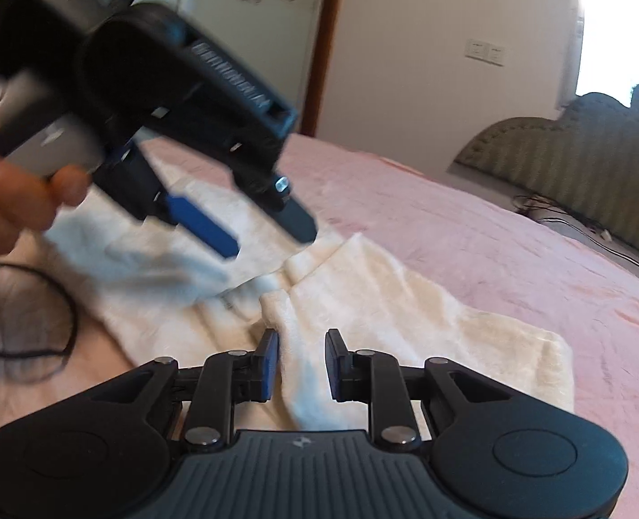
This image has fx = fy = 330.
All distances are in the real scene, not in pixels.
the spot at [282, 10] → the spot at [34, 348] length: 1.56 m
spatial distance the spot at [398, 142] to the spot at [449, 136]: 0.25 m
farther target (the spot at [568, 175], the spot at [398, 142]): the spot at [398, 142]
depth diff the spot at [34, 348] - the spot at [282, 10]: -1.04 m
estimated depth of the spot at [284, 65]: 1.39 m
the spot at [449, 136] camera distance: 1.32 m
